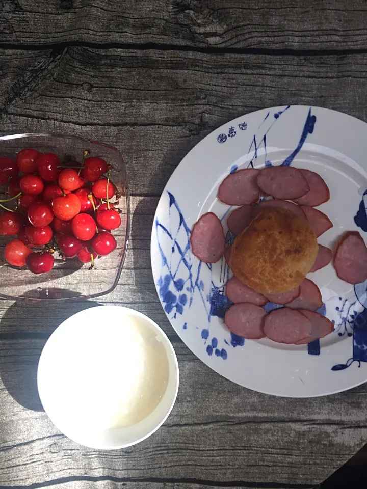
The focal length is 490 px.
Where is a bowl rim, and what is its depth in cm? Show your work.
Location: (166, 347)
Endpoints: (112, 304), (134, 443)
Span in the image = √((134 - 112)² + (443 - 304)²) = 141 px
True span ≈ 11.6 cm
Depth = focal length · true span / span in the image = 490 · 11.6 / 141 = 40.3 cm
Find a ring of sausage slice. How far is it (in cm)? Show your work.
Location: (208, 239)
Endpoints: (207, 212), (209, 263)
Span in the image = √((209 - 207)² + (263 - 212)²) = 51 px
True span ≈ 4.4 cm
Depth = focal length · true span / span in the image = 490 · 4.4 / 51 = 42.3 cm
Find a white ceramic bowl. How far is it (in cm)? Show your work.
Location: (107, 377)
Endpoints: (92, 447), (124, 307)
Span in the image = √((124 - 92)² + (447 - 307)²) = 144 px
True span ≈ 12.3 cm
Depth = focal length · true span / span in the image = 490 · 12.3 / 144 = 41.9 cm
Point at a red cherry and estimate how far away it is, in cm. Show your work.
Location: (66, 207)
Endpoints: (52, 211), (79, 202)
Span in the image = √((79 - 52)² + (211 - 202)²) = 28 px
True span ≈ 2.3 cm
Depth = focal length · true span / span in the image = 490 · 2.3 / 28 = 40.2 cm
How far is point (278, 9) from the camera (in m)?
0.431
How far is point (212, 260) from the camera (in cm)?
42.8
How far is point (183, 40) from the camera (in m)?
0.433
